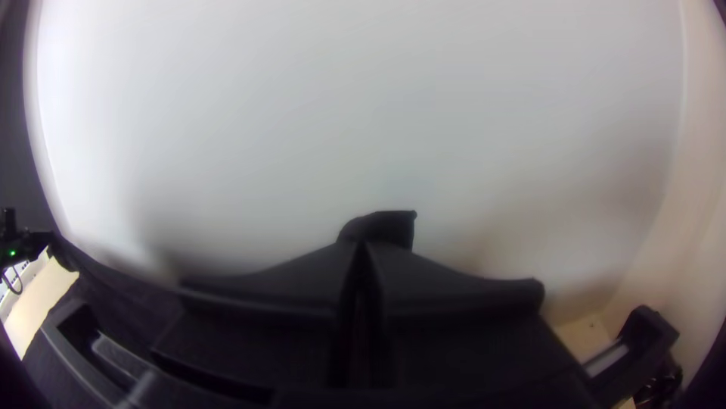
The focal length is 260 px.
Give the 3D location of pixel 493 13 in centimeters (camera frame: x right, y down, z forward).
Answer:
(13.0, -16.1, 20.0)

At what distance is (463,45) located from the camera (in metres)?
0.219

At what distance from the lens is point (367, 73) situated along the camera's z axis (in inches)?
9.42

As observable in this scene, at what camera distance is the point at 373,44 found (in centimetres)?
22.7

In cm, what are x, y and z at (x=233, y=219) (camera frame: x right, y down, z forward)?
(-18.0, 6.3, 32.3)

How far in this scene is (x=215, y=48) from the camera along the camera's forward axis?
0.772 feet

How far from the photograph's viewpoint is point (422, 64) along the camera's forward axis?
231 millimetres

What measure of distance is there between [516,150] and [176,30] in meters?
0.436

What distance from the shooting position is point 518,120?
0.243m

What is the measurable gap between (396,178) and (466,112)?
0.338ft

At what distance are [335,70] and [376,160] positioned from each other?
102 mm

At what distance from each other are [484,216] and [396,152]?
13.7 cm

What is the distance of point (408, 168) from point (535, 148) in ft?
0.508

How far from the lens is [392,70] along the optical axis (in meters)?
0.236

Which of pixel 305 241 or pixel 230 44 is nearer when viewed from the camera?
pixel 230 44

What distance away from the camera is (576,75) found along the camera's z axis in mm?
211

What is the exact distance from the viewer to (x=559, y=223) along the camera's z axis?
0.288m

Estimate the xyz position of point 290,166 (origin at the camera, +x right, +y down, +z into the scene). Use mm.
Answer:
(-83, -8, 285)

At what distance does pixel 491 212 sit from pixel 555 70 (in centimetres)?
18.8

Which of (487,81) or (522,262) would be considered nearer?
(487,81)

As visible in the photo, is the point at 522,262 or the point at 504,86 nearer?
the point at 504,86
